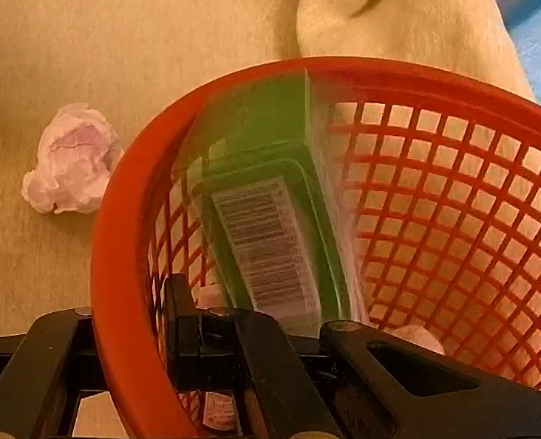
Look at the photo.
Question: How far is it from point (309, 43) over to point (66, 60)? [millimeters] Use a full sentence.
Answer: The distance of point (309, 43) from point (66, 60) is about 188 mm.

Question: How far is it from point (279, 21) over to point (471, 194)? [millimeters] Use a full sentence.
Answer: The distance of point (279, 21) from point (471, 194) is about 238 mm.

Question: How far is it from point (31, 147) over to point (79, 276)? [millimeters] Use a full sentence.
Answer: The distance of point (31, 147) from point (79, 276) is about 58 mm.

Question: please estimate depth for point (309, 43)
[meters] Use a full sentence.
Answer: From the lens, point (309, 43) is about 0.372 m away.

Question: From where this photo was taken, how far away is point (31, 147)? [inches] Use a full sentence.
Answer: The z-distance from the camera to point (31, 147) is 8.4 in.

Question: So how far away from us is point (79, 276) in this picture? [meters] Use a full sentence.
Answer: The estimated depth of point (79, 276) from the camera is 0.212 m.

